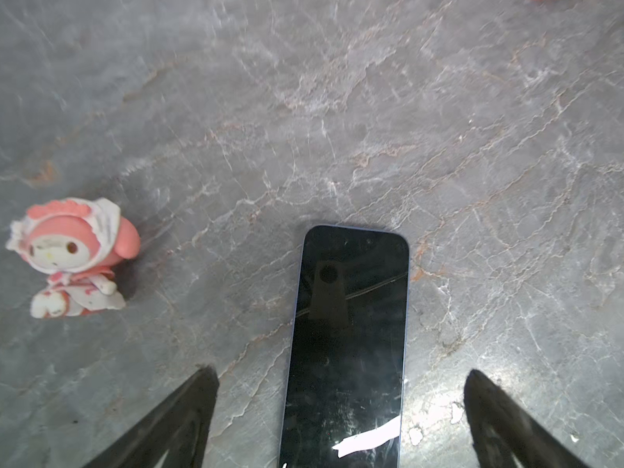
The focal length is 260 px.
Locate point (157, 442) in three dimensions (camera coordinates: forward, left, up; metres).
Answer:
(0.072, 0.039, -0.050)

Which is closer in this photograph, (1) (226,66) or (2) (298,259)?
(2) (298,259)

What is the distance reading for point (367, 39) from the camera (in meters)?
0.202

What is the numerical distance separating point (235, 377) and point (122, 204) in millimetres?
130

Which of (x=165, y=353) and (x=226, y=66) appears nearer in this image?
(x=165, y=353)

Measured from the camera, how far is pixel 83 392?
0.172m

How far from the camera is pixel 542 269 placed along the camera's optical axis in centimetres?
17.1

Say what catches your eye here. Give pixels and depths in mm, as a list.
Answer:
- blue-edged phone (349, 324): 164 mm
- desk (481, 162): 184 mm

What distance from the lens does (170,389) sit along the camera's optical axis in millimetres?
170

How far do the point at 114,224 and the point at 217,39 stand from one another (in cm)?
14.7

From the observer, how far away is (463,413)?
0.526 ft

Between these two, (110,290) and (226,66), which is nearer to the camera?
(110,290)

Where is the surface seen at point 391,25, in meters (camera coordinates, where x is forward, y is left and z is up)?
(0.204, -0.065, 0.157)

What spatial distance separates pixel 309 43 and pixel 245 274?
0.560ft

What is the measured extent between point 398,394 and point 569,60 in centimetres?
28.1

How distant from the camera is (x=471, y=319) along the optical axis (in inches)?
6.62

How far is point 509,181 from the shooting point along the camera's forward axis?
0.181 metres

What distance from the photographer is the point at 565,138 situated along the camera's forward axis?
18.5 centimetres
